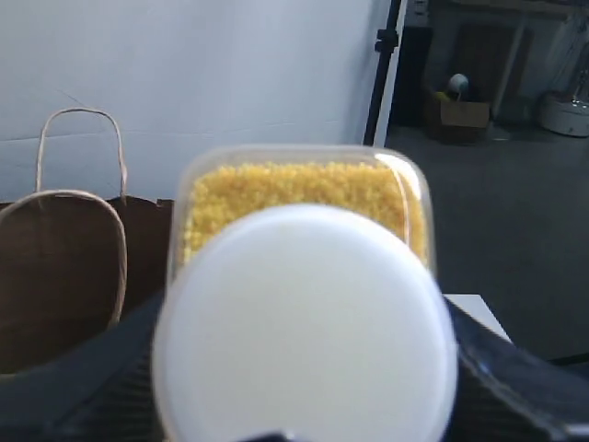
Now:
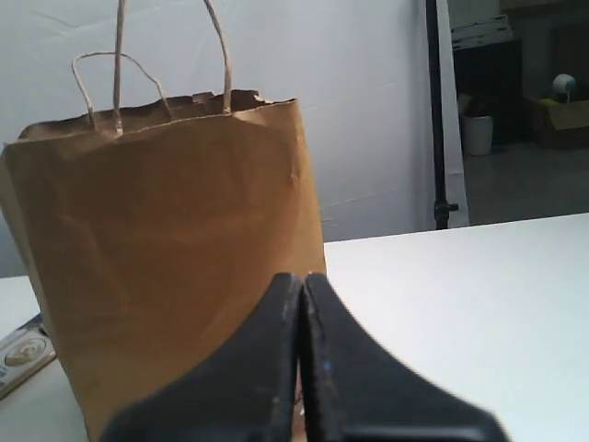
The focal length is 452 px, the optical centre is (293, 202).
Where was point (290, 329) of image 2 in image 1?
on the gripper
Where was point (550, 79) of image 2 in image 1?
[448, 74]
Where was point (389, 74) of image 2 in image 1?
[329, 115]
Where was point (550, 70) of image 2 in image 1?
[449, 64]
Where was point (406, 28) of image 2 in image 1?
[355, 75]
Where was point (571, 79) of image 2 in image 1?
[466, 81]
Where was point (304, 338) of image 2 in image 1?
on the gripper
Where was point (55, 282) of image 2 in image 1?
out of view
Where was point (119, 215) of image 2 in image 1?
out of view
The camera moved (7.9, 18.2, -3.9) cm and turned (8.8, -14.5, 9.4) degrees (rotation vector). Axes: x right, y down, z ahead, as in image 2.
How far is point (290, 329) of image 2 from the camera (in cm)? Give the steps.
In image 1: it moves with the camera, so can't triangulate
Estimated depth ≈ 8.7 cm
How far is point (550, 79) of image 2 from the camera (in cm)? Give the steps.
In image 1: (448, 74)
Lens distortion: small
Without the rotation = (448, 74) rotated by (-8.8, 14.5, -9.4) degrees = (561, 100)
Shift in y = 100 − 79 = 21 px
Pixels from centre = 100 − 202 = -102 px
Depth = (focal length × move down − pixels from centre × move ahead) / shift = (452 × 18.2 − (-102) × (-3.9)) / 21 = (8226.4 − 397.8) / 21 = 7828.6 / 21 = 372.8 cm
